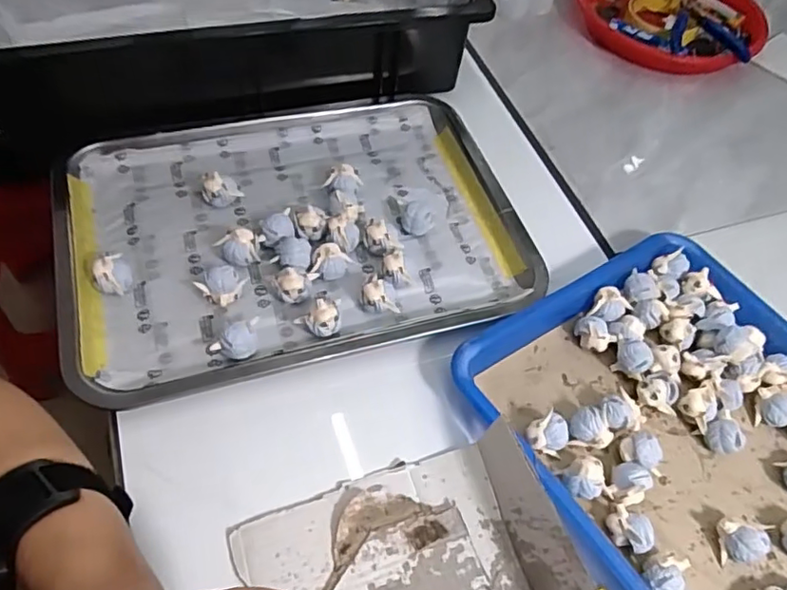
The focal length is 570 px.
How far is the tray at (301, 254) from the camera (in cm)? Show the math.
Edge pixels: (58, 351), (531, 238)
Actual size ≈ 39.0 cm
Size in the image = √((531 − 58)² + (351 − 238)²) = 486 px
Depth = focal length × actual size ÷ size in the image = 570 × 39.0 ÷ 486 = 45.7 cm
